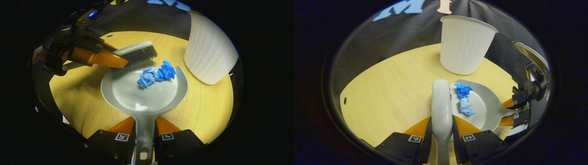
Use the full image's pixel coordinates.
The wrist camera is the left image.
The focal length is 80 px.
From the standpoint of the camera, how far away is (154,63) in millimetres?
242

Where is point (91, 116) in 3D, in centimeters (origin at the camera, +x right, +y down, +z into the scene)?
(-16.4, 10.6, 15.0)

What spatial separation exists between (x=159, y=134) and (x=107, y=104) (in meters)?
0.154

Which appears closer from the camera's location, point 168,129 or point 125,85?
point 168,129

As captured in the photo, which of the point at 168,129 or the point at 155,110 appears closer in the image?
the point at 168,129

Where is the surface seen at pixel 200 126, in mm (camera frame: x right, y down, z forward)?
(157, 141, 137)

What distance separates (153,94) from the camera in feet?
0.555

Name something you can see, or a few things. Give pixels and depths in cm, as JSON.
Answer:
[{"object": "wooden desktop", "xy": [204, 110], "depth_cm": 16.3}, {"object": "grey dustpan", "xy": [128, 91], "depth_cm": 17.2}]

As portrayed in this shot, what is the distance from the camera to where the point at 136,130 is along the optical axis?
0.284ft

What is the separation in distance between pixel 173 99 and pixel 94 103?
221 millimetres

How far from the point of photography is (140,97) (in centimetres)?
16.7

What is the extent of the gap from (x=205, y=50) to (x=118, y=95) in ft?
0.844

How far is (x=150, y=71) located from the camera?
7.02 inches

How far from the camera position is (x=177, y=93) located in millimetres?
166

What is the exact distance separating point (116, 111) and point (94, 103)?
0.082 m

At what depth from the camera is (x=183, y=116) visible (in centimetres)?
15.7

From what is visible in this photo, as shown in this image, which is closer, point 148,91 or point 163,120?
point 163,120

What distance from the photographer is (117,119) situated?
0.482ft
